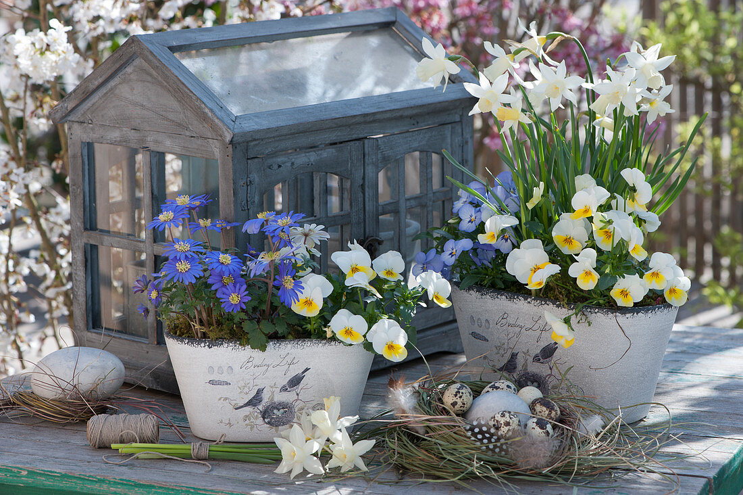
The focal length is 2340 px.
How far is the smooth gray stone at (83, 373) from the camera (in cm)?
271.0
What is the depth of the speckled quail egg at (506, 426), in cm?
252.4
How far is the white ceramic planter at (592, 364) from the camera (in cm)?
267.8
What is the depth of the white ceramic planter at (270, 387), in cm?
261.2
